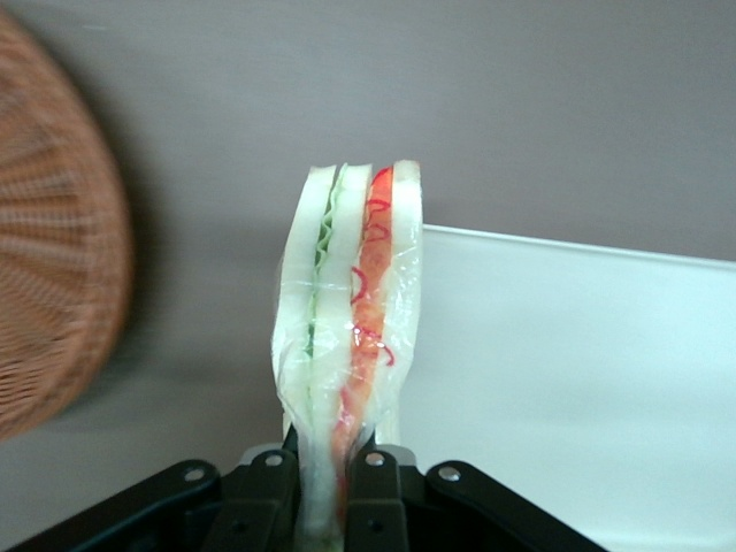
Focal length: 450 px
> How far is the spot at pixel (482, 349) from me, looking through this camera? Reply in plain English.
The depth is 0.339 m.
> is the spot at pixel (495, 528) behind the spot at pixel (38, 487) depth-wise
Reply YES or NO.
NO.
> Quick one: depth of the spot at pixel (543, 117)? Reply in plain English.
Its depth is about 0.299 m.
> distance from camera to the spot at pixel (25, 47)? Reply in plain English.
Close to 0.224 m.
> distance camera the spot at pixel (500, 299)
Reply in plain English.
Depth: 0.330 m.
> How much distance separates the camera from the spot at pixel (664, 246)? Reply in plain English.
Its depth is about 0.325 m.
